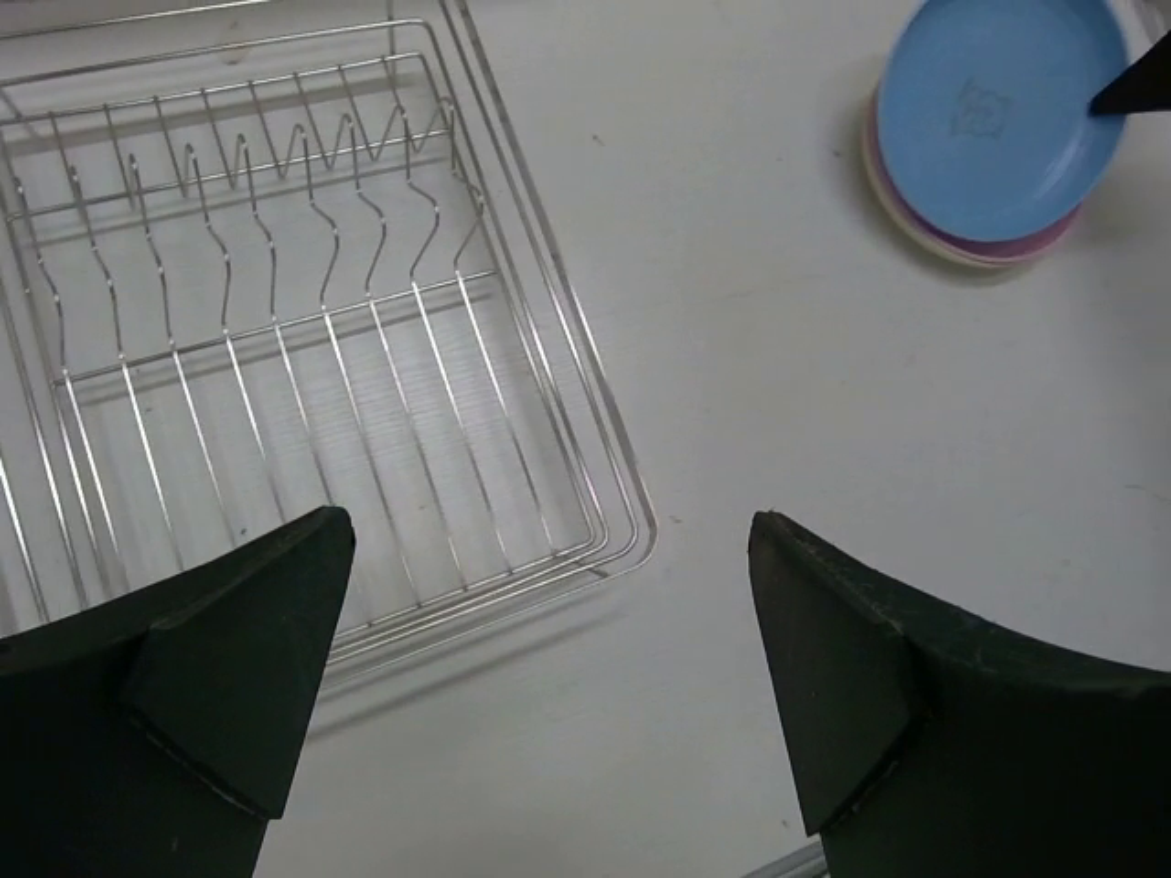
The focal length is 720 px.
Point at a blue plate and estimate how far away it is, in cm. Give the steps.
Location: (990, 138)
Endpoints: (879, 120), (1124, 120)
Span in the image = 1124 - 879 = 245 px
Actual span ≈ 19.1 cm
Depth = focal length * actual span / span in the image = 720 * 19.1 / 245 = 56.1 cm
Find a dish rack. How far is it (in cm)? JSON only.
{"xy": [290, 300], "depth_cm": 47.4}
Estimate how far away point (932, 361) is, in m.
0.572
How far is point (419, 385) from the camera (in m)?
0.483
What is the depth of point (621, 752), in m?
0.466
